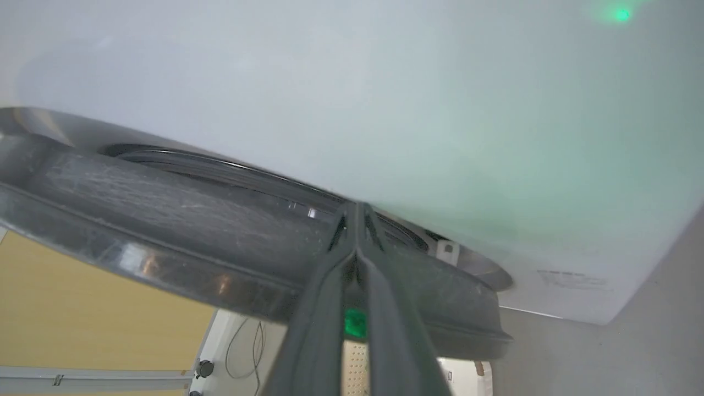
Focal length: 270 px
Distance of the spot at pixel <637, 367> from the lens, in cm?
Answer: Somewhere near 39.2 cm.
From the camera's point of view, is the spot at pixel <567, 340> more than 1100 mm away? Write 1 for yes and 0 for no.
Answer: 0
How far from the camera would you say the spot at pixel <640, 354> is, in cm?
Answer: About 39.7 cm.
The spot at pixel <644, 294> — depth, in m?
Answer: The depth is 0.421 m.
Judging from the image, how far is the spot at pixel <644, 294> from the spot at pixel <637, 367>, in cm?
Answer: I'd say 11.6 cm.
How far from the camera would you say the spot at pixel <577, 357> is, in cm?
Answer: Maybe 44.4 cm.
